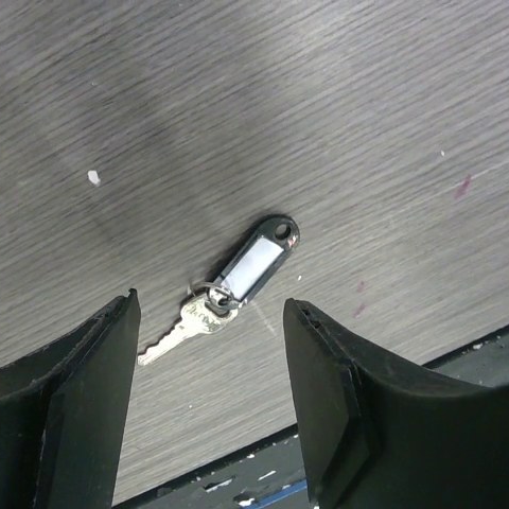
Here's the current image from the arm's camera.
Name the horizontal side of the gripper, as seen in the picture, where the black tag at <256, 262> is. right
Say the robot moves its gripper 5 centimetres forward in the direction it's pointing. Would the fingertips end up past where they'd be level with the black tag at <256, 262>? yes
Is the claw currently positioned left of the silver key at <182, 328>? no
